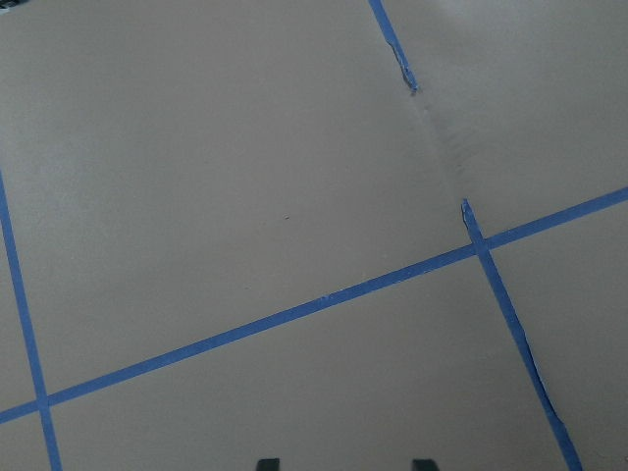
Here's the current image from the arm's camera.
(1) Which one is closer up, the spot at pixel column 4, row 76 or the spot at pixel column 469, row 102? Answer in JSON.
Solution: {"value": "spot at pixel column 469, row 102"}
(2) Need depth of the spot at pixel column 613, row 78 from the camera. (in cm) Answer in JSON.
Solution: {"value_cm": 38.4}
(3) between the spot at pixel column 345, row 263 and the spot at pixel column 73, row 115 which is further from camera
Answer in JSON.
Solution: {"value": "spot at pixel column 73, row 115"}
(4) depth from camera for the spot at pixel column 510, row 339
(in cm) Answer in JSON.
Solution: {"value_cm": 36.1}
(5) Estimate depth: the spot at pixel column 382, row 350. (in cm) Answer in JSON.
Solution: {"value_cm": 37.3}
